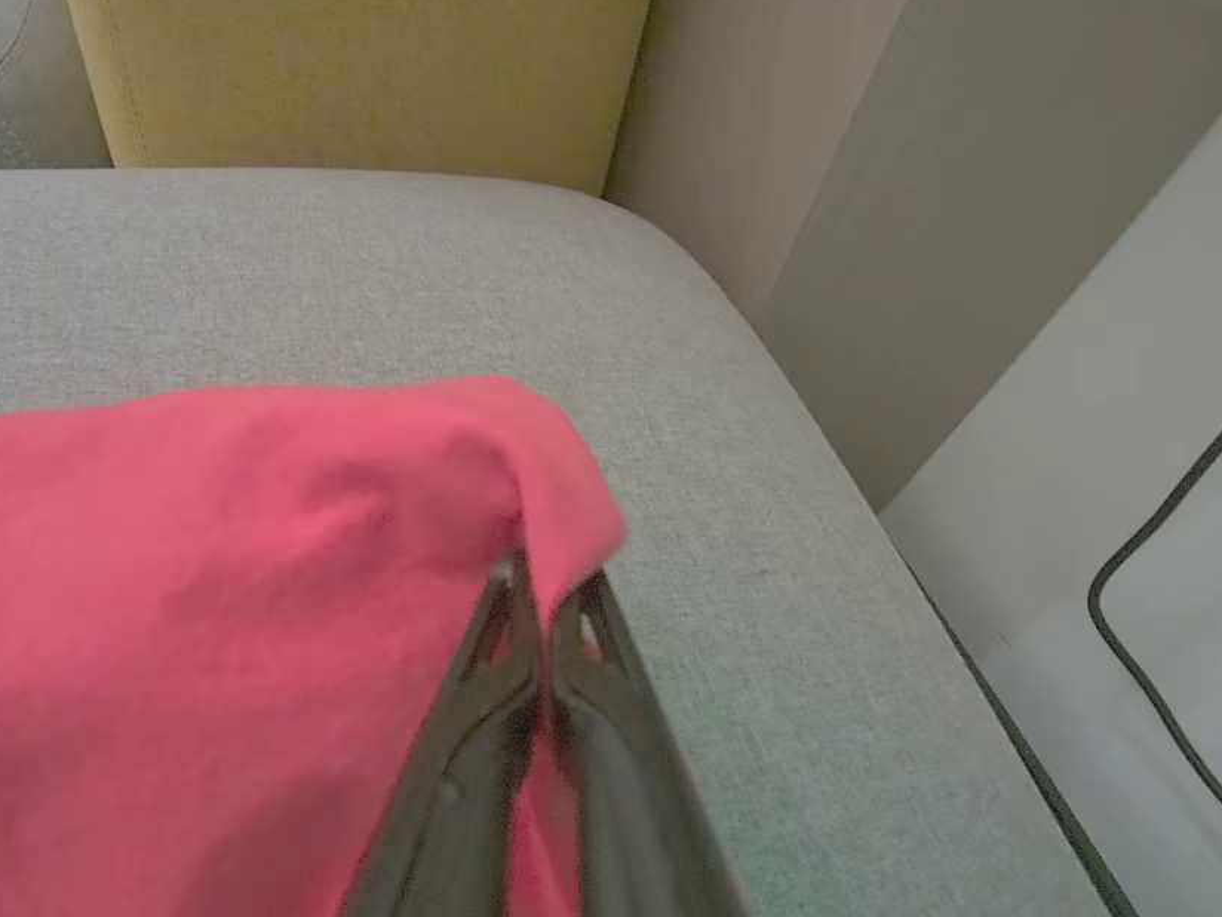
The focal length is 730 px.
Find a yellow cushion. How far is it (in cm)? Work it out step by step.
Position in the image: (349, 43)
Opposite edges: (85, 56), (633, 56)
Span in pixels = 633 - 85 = 548 px
Real span: about 29.9 cm
Depth = focal length * real span / span in pixels = 730 * 29.9 / 548 = 39.8 cm
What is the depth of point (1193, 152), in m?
0.381
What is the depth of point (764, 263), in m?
0.384
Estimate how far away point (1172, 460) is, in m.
0.409
